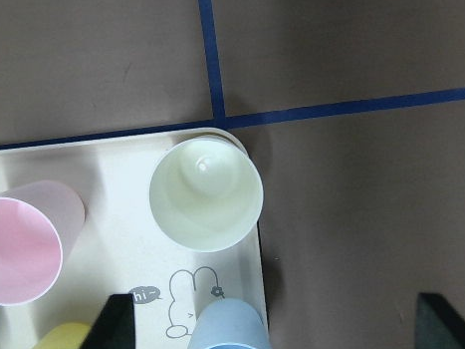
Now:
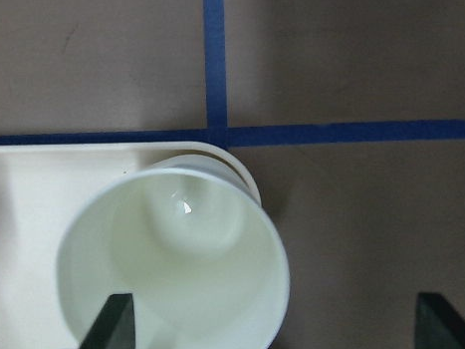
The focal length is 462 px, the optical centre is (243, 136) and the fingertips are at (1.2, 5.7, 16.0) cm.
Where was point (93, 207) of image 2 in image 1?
[157, 169]
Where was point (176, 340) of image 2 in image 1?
[208, 233]
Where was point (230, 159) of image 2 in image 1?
[229, 135]
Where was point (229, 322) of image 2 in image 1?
[236, 223]
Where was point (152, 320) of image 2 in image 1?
[196, 227]
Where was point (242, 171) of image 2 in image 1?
[237, 142]
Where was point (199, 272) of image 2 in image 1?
[217, 204]
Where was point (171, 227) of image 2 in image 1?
[198, 180]
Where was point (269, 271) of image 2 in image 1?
[254, 197]
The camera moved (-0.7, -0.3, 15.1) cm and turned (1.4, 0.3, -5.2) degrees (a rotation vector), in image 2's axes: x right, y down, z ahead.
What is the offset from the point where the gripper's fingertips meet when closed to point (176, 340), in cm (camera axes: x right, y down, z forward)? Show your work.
In image 1: (208, 233)
Lens distortion: small
Corrected for the turn = (208, 233) rotated by (-1.4, -0.3, 5.2) degrees = (196, 241)
Parallax in y = 241 − 340 = -99 px
Pixels from centre = 241 − 136 = 105 px
Depth = (focal length × move down − pixels from centre × move ahead) ÷ parallax = (462 × (-0.3) − 105 × 15.1) ÷ (-99) = (-138.6 − 1585.5) ÷ (-99) = -1724.1 ÷ (-99) = 17.4 cm
Right of the camera = (x − centre x) × depth ÷ focal length = (176 − 243) × 17.4 ÷ 462 = -2.5 cm
Down from the camera = (y − centre y) × depth ÷ focal length = (340 − 136) × 17.4 ÷ 462 = 7.7 cm
From the fingertips = (right, down, depth) − fingertips = (-2.5, 7.7, 17.4) − (1.2, 5.7, 16.0) = (-3.7, 2.0, 1.4) cm
Between the fingers? no
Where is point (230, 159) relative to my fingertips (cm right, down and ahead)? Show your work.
In image 1: (229, 135)
Lens distortion: small, but the parallax is too slight for a reliable depth
Depth ≈ 21.9 cm
Right of the camera = (x − centre x) × depth ÷ focal length = (230 − 243) × 21.9 ÷ 462 = -0.6 cm
Down from the camera = (y − centre y) × depth ÷ focal length = (159 − 136) × 21.9 ÷ 462 = 1.1 cm
From the fingertips = (right, down, depth) − fingertips = (-0.6, 1.1, 21.9) − (1.2, 5.7, 16.0) = (-1.8, -4.6, 5.9) cm
Between the fingers? no
